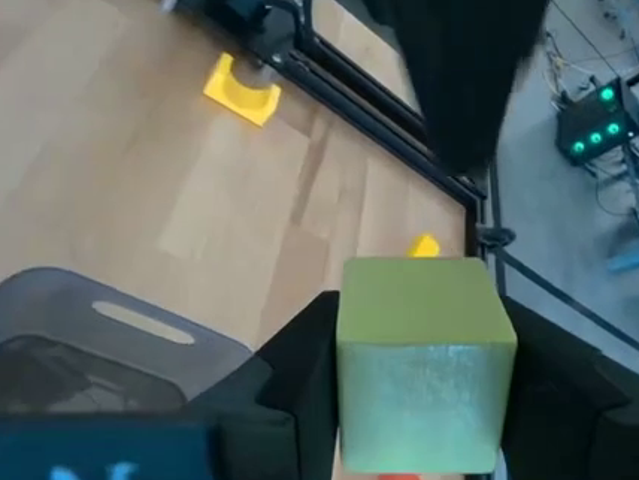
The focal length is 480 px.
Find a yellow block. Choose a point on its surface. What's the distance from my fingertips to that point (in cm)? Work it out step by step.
Where the fingertips would meet: pixel (403, 324), depth ≈ 10.9 cm
Yellow block: pixel (254, 102), depth ≈ 45.6 cm
Ahead = object depth - fingertip depth = 45.6 - 10.9 = 34.7 cm
Right of the fingertips ≈ -10.7 cm
Down from the fingertips ≈ -15.0 cm
Total distance = √(ahead² + right² + down²) = √(34.7² + (-10.7)² + (-15.0)²) = 39.3 cm
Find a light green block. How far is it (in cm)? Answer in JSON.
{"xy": [426, 344], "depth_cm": 8.4}
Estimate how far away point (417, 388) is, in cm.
8.7
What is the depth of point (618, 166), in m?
3.756
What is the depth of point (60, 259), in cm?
30.7
